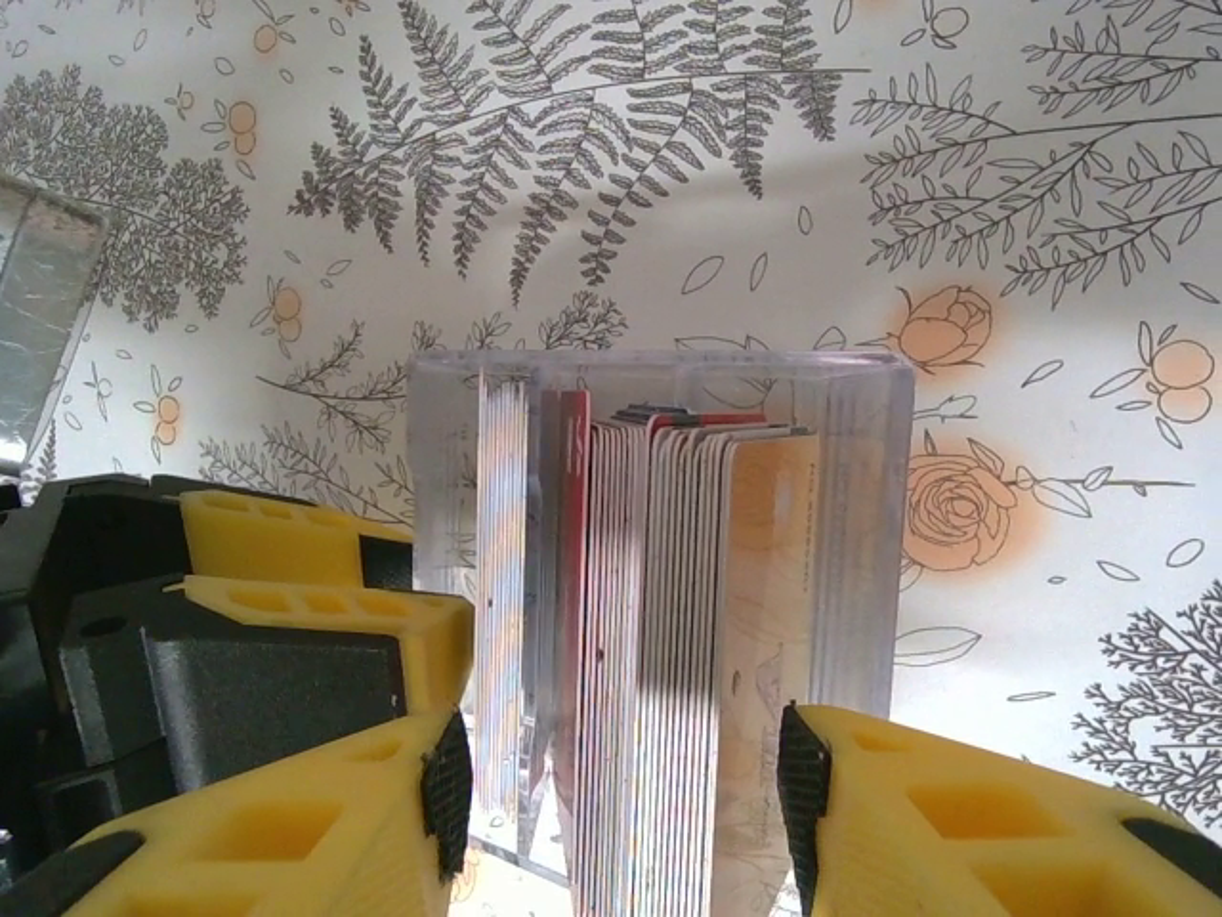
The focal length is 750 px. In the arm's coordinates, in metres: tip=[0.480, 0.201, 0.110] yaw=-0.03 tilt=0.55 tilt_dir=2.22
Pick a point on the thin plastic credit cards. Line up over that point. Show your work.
Thin plastic credit cards: at (667, 629)
Where the gripper would land: (658, 708)
Gap right in the image: about 0.002 m
Gap up in the image: about 0.011 m
Image right, in the arm's axes = (cos(yaw), sin(yaw)) = (cos(-0.03), sin(-0.03)) = (1.000, -0.030)
Image up, in the arm's axes = (-sin(yaw), cos(yaw)) = (0.030, 1.000)
Move = gap right * image right + gap up * image up = 0.002 * (1.000, -0.030) + 0.011 * (0.030, 1.000) = (0.002, 0.011) m
New position = tip + move = (0.480, 0.201) + (0.002, 0.011) = (0.482, 0.212) m
Length of the move = sqrt(0.002^2 + 0.011^2) = 0.011 m
Lined up already (within 0.02 m)? 0.011 < 0.02, so yes
